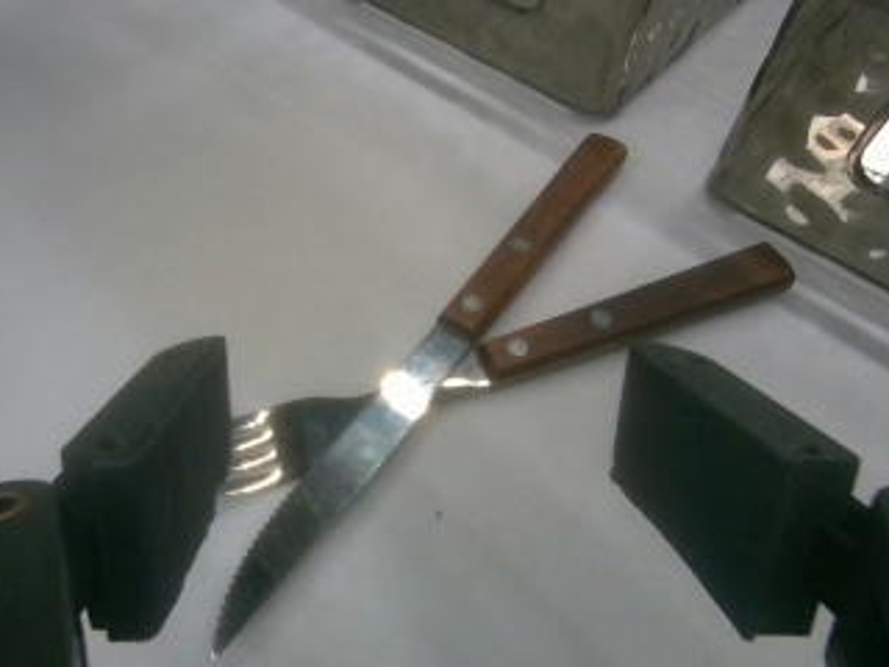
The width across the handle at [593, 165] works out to 1.5 cm.
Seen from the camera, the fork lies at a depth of 17.9 cm.
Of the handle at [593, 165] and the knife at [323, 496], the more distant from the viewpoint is the handle.
